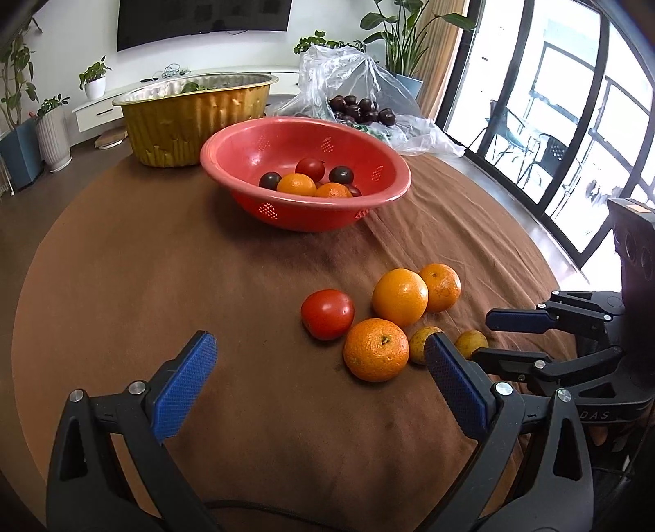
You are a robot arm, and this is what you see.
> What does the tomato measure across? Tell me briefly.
Approximately 0.033 m.
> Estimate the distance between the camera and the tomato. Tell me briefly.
The camera is 0.143 m from the tomato.
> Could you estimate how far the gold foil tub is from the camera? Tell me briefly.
0.224 m from the camera.
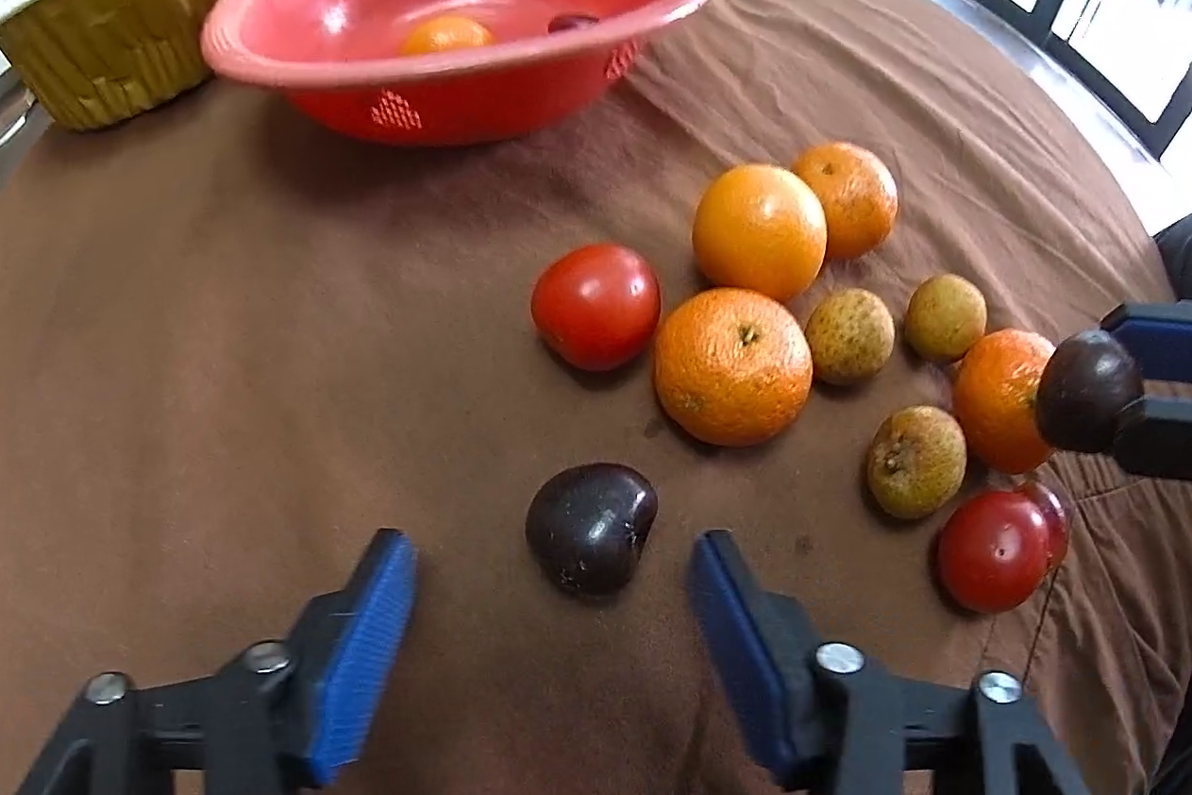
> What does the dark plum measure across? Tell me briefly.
Approximately 0.026 m.
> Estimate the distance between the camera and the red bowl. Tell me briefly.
The camera is 0.129 m from the red bowl.
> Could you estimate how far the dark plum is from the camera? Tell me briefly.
0.115 m from the camera.
